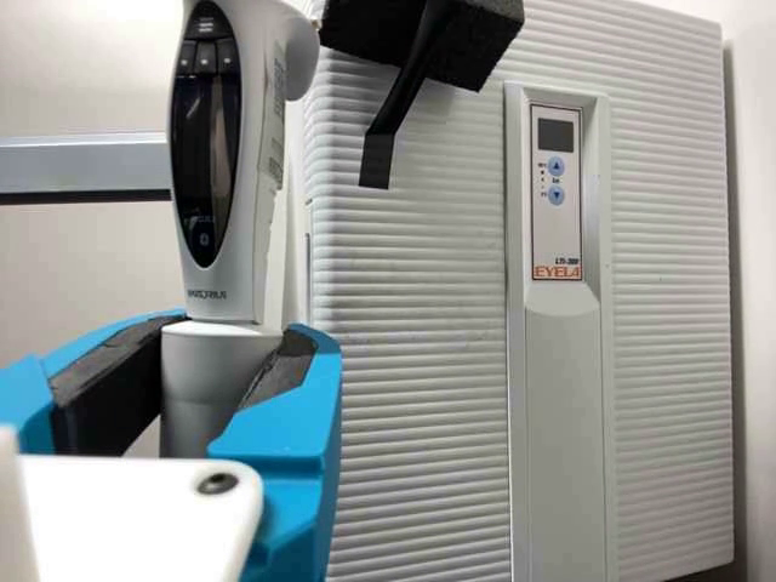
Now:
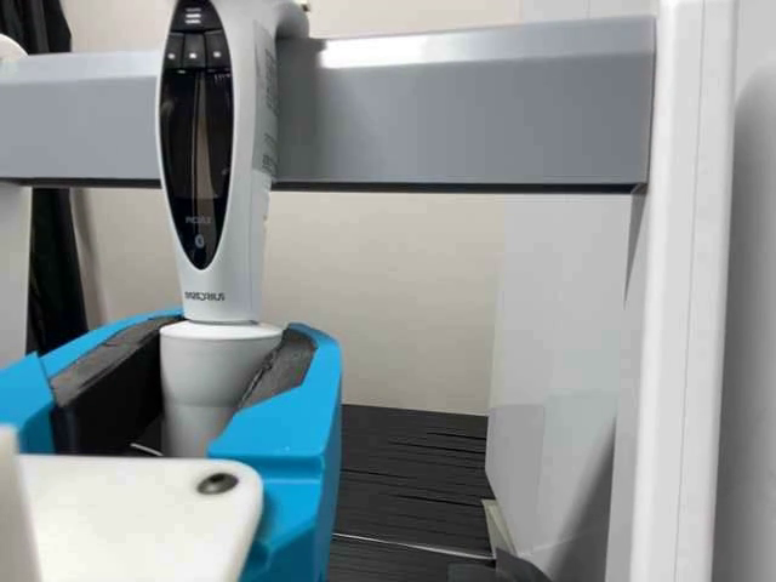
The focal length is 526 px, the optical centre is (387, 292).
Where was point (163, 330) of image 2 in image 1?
on the gripper
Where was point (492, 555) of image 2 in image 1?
hidden
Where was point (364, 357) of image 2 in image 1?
hidden
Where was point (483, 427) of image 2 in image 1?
hidden
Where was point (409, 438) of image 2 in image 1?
hidden
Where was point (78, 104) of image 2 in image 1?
out of view
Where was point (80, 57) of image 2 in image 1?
out of view
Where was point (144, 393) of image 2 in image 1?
on the gripper
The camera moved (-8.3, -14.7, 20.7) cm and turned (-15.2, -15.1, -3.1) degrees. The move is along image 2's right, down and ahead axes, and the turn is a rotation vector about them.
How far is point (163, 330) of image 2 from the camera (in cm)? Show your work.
Match in image 1: it moves with the camera, so can't triangulate
Depth ≈ 11.7 cm
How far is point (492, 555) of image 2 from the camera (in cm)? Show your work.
Match in image 1: hidden, so can't triangulate
Depth ≈ 46.6 cm
